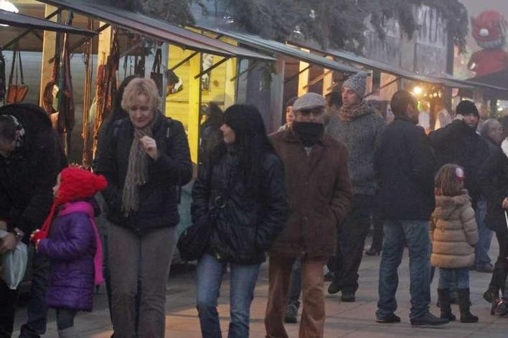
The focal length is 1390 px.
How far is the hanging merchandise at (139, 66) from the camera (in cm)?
1420.3
